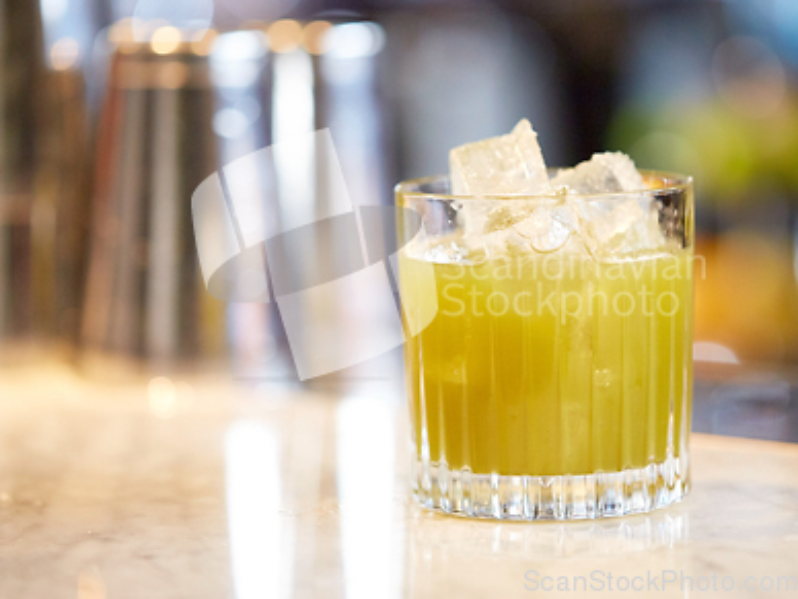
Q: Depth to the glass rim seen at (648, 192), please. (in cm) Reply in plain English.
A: Roughly 49.9 centimetres.
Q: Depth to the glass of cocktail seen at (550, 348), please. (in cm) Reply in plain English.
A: Roughly 49.9 centimetres.
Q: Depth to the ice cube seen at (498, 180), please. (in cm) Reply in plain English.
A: Roughly 51.2 centimetres.
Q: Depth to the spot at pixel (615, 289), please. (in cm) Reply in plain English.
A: Roughly 50.0 centimetres.
